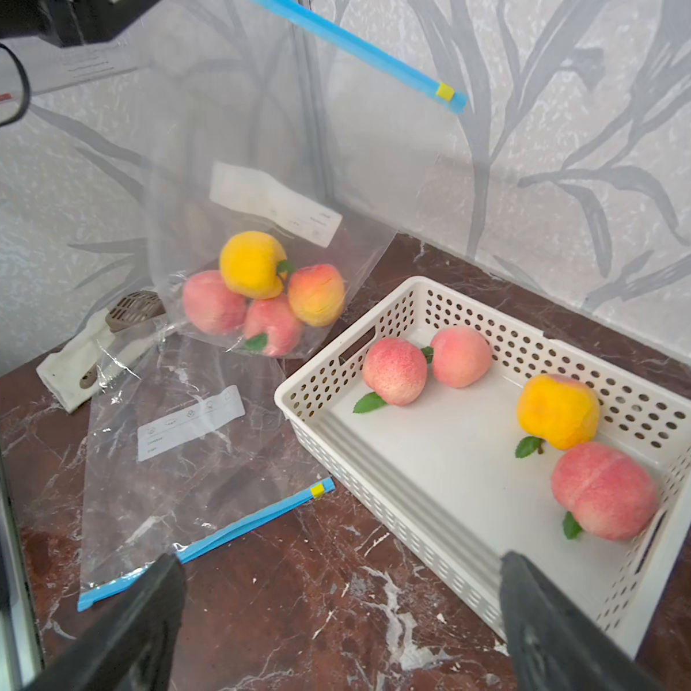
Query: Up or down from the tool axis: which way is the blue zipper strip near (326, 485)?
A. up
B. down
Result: B. down
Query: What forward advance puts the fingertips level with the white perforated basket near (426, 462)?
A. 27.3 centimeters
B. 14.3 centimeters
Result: A. 27.3 centimeters
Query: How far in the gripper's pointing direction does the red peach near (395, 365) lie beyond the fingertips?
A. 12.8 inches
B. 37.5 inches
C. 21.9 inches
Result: A. 12.8 inches
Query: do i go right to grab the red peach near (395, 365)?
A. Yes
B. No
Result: A. Yes
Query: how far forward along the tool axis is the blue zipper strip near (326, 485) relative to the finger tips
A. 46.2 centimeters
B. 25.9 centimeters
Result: B. 25.9 centimeters
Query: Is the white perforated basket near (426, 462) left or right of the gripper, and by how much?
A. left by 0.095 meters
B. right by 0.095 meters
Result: B. right by 0.095 meters
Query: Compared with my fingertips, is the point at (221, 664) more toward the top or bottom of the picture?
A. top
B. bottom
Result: B. bottom
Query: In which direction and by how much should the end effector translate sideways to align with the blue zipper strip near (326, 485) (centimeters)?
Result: Left by 1.6 centimeters.
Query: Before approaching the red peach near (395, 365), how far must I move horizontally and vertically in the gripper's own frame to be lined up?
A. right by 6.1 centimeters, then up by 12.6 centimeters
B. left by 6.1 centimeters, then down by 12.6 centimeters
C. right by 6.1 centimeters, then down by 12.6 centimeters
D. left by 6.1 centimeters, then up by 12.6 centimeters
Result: C. right by 6.1 centimeters, then down by 12.6 centimeters
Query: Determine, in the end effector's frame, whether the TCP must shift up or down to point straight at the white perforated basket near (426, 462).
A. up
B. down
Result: B. down
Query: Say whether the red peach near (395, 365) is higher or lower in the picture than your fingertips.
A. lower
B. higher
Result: B. higher
